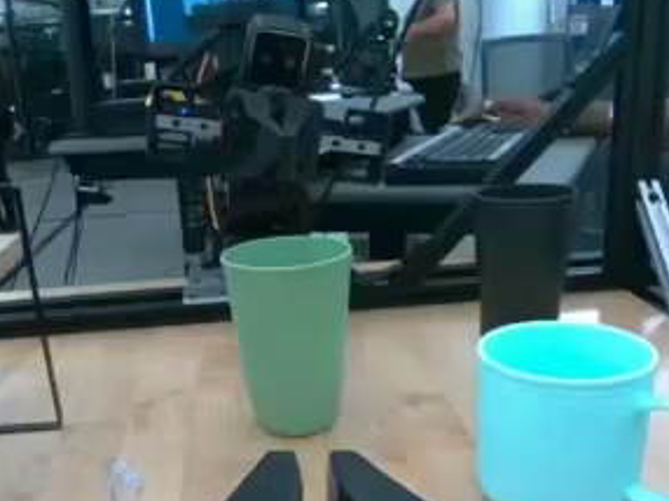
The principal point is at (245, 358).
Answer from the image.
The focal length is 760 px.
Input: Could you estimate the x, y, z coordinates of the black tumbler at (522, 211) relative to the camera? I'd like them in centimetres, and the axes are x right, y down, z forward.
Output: (20.6, -10.9, 55.8)
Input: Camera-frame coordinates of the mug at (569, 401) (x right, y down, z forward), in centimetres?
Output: (15.2, 2.0, 35.3)
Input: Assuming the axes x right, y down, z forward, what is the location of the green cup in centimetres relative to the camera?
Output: (2.7, -5.2, 46.0)
